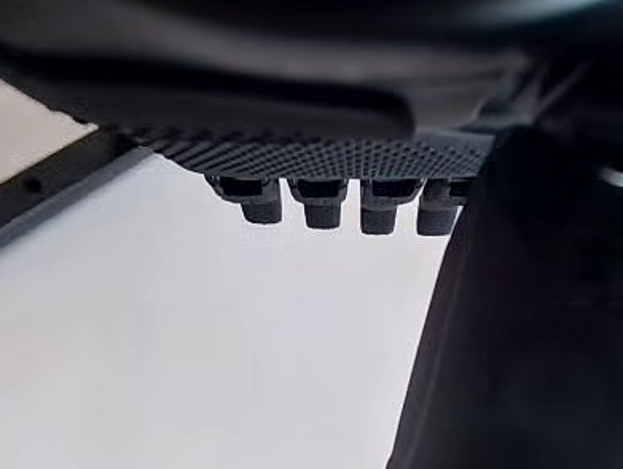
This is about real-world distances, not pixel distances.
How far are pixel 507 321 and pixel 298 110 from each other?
0.03 metres

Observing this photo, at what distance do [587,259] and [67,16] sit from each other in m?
0.06

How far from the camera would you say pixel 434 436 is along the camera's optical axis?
0.06 meters

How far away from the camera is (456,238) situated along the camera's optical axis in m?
0.06

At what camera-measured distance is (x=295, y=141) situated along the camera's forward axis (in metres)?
0.06

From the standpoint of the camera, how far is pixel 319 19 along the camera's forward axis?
0.151 ft

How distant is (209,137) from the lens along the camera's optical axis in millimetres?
65

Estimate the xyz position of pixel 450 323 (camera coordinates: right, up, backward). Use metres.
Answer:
(0.018, -0.011, -0.058)

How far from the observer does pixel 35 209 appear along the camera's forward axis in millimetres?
314

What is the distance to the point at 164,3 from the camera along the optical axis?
48mm

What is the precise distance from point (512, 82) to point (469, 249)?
0.02 m

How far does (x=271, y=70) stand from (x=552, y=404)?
4.5cm

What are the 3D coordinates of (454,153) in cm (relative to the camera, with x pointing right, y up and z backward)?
(1.9, 1.1, -6.3)

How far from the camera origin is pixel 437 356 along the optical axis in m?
0.06

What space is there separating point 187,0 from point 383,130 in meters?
0.02

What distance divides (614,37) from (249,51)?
3.4 centimetres

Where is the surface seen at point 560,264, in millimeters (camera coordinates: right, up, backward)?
(26, -3, -48)

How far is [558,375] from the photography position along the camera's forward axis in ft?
0.15
